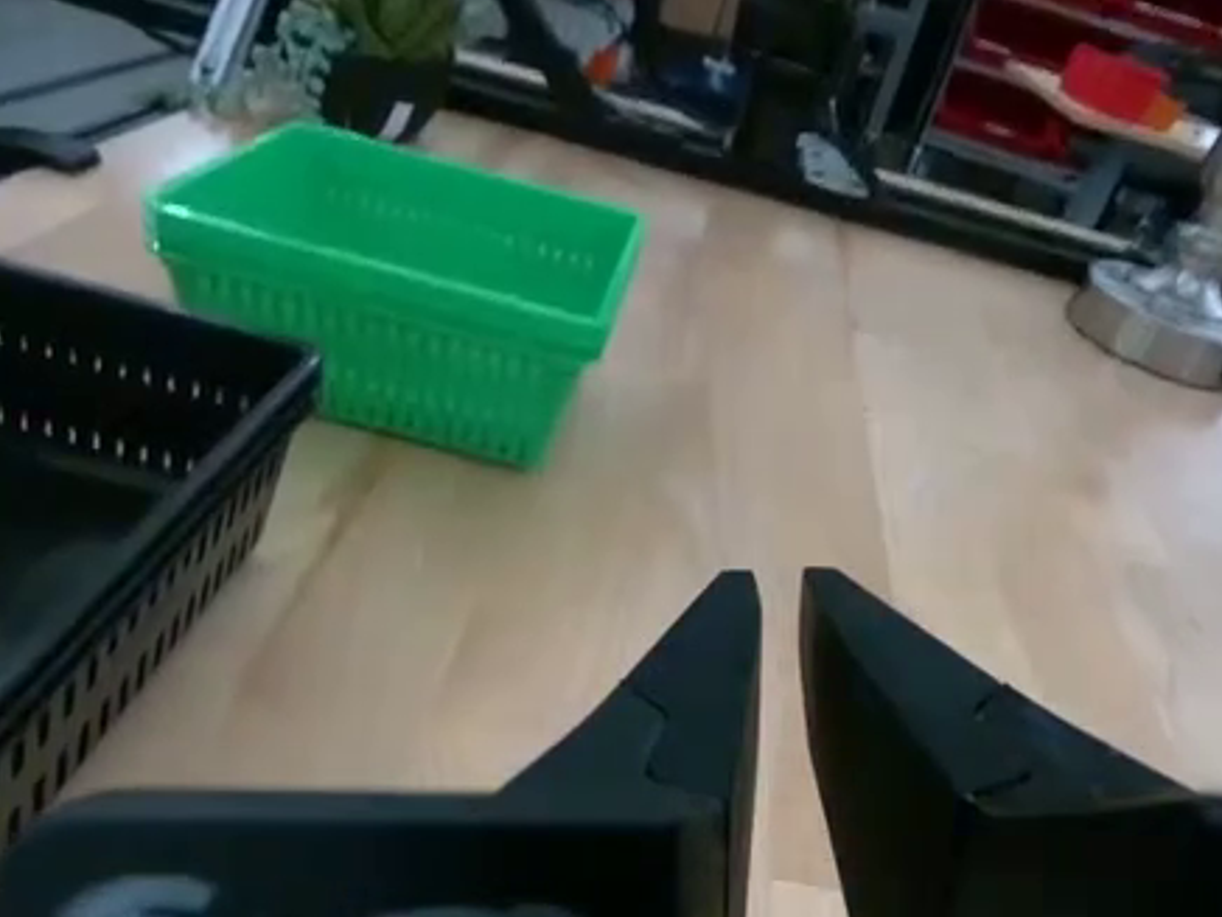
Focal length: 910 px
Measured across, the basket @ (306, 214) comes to 14.2cm.
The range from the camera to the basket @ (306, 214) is 37.1cm.
